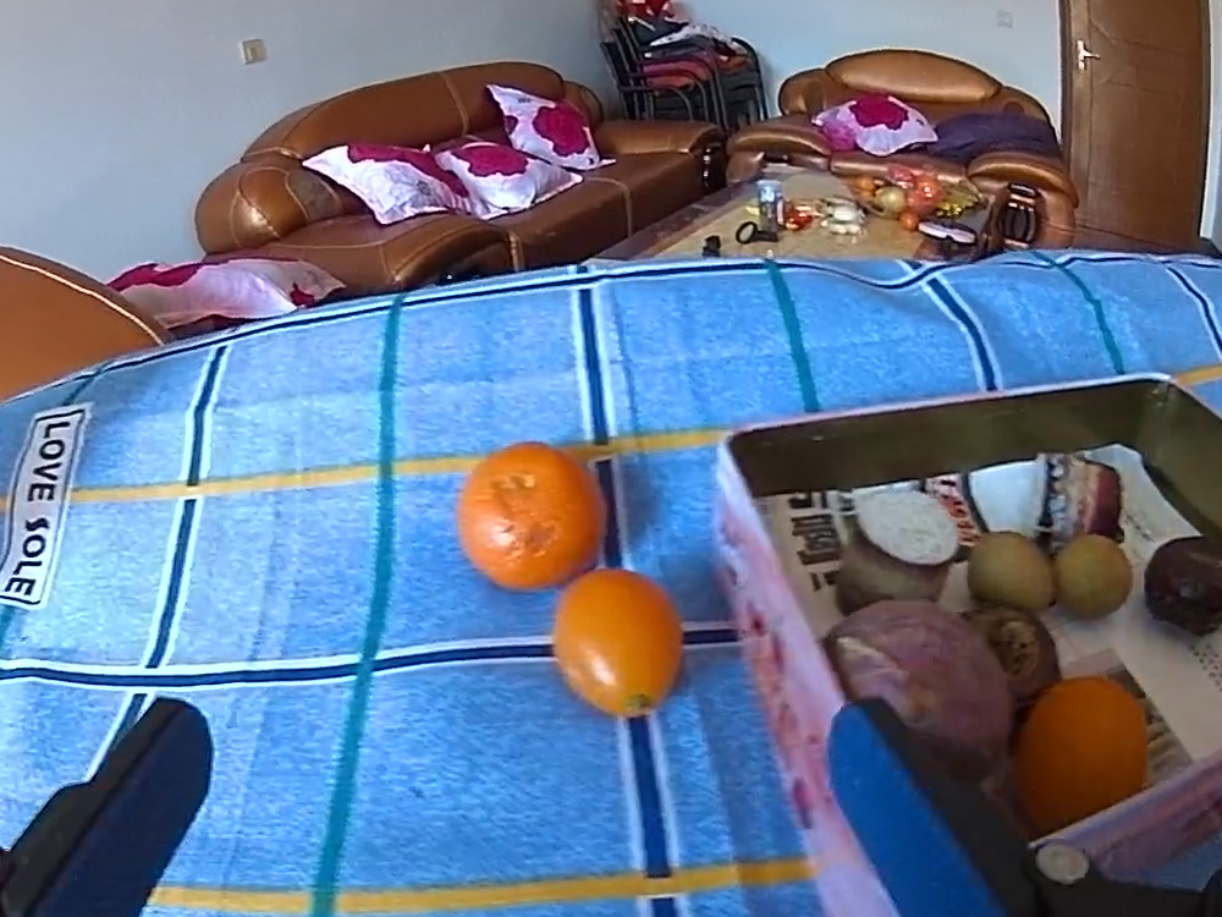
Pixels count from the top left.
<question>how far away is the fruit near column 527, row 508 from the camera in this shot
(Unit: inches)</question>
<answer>8.8 in.</answer>
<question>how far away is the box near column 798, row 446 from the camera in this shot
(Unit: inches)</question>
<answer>8.8 in.</answer>
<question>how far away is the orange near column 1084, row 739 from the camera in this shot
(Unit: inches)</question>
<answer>4.8 in.</answer>
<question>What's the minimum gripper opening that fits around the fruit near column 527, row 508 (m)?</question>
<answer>0.046 m.</answer>
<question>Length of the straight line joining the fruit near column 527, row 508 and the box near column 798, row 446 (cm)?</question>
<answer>8.7 cm.</answer>
